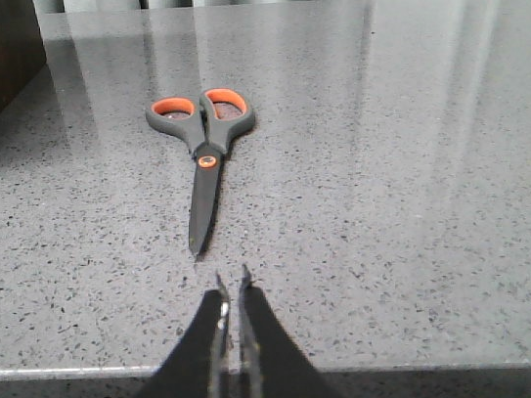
Operator: Give the lateral move that would center the gripper on the scissors at column 203, row 144.
Robot: Around 16 mm to the left.
Operator: Is the scissors at column 203, row 144 beyond where the jaws end up after a 400 mm advance along their pointing direction? Reply YES or NO.
Robot: NO.
